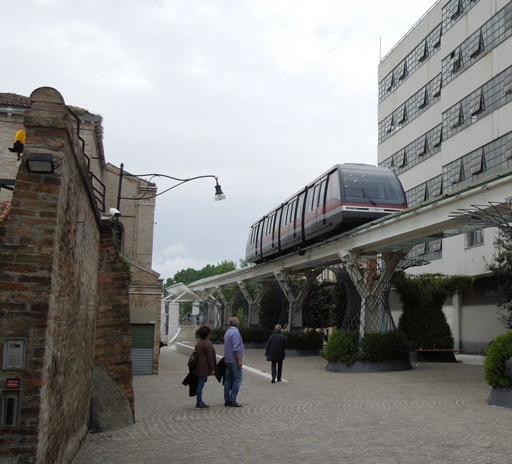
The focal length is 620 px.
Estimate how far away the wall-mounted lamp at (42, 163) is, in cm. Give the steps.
Edge pixels: (25, 163), (54, 163)
Real span ≈ 22.7 cm
Span in the image = 54 - 25 = 29 px
Distance from the camera = focal length · real span / span in the image = 620 · 22.7 / 29 = 485.3 cm
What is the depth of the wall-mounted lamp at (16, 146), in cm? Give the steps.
Edge pixels: (23, 129), (18, 160)
Real span ≈ 29.1 cm
Span in the image = √((23 - 18)² + (160 - 129)²) = 31 px
Distance from the camera = focal length · real span / span in the image = 620 · 29.1 / 31 = 582.0 cm
